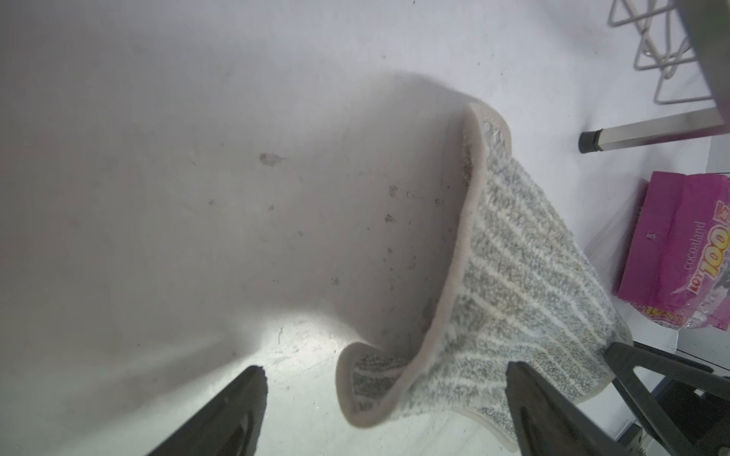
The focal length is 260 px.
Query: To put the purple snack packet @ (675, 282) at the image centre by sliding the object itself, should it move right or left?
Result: Left.
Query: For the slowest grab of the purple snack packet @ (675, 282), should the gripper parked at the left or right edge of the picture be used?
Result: Left.
